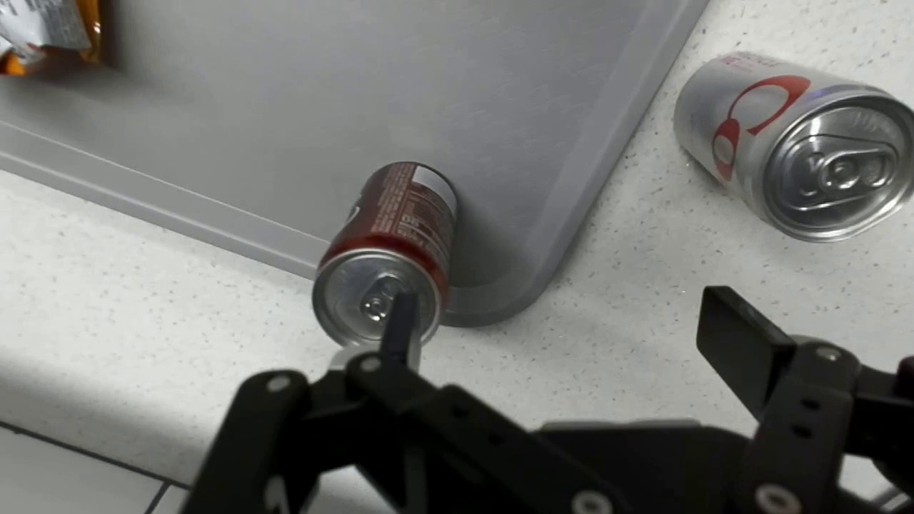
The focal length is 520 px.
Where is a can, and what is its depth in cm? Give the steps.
Position in the image: (797, 133)
Endpoints: (772, 225), (816, 71)
Span in pixels = √((816 − 772)² + (225 − 71)²) = 160 px
True span ≈ 5.8 cm
Distance from the camera = focal length × true span ÷ span in pixels = 520 × 5.8 ÷ 160 = 18.9 cm
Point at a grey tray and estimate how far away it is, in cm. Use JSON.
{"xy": [223, 136], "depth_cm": 29.3}
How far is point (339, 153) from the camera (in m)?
0.29
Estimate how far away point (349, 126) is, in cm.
28.7
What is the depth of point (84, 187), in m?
0.30
